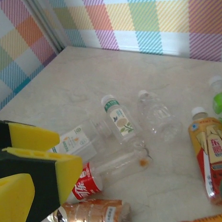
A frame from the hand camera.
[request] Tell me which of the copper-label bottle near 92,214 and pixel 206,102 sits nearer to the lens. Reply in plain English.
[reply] Checking the copper-label bottle near 92,214 against pixel 206,102, the one with less depth is the copper-label bottle near 92,214.
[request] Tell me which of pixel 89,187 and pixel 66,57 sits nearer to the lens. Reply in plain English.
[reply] Checking pixel 89,187 against pixel 66,57, the one with less depth is pixel 89,187.
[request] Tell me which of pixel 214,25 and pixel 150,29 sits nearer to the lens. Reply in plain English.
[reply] Checking pixel 214,25 against pixel 150,29, the one with less depth is pixel 214,25.
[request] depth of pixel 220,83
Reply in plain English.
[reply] The distance between the lens and pixel 220,83 is 40 cm.
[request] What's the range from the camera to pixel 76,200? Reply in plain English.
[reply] Relative to the camera, pixel 76,200 sits at a depth of 36 cm.
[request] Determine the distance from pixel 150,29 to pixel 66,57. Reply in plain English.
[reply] The Euclidean distance from pixel 150,29 to pixel 66,57 measures 38 cm.
